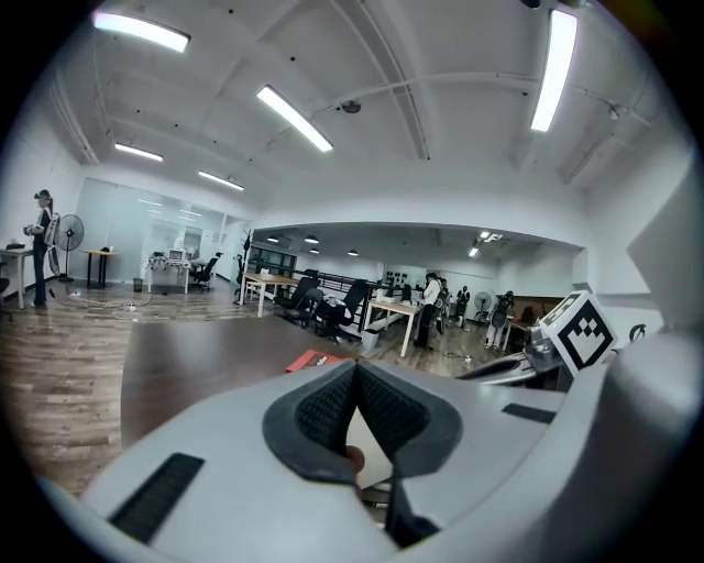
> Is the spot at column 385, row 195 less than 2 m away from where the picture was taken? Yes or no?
no
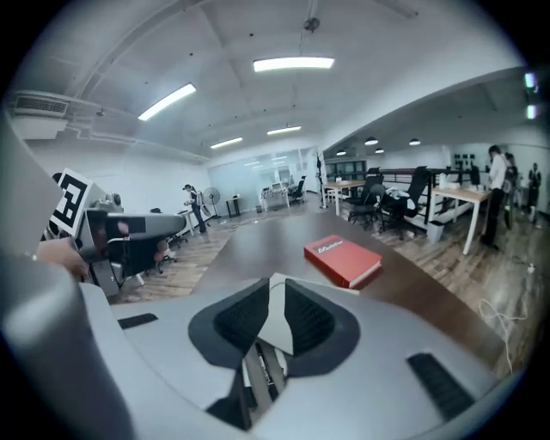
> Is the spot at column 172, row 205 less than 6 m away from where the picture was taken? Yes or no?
yes
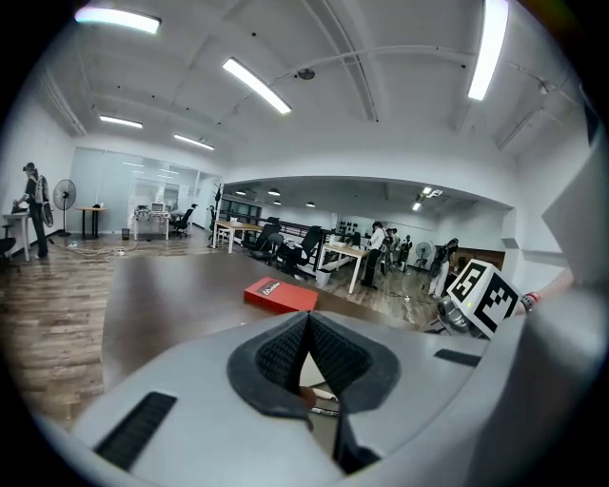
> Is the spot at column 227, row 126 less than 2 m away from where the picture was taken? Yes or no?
no
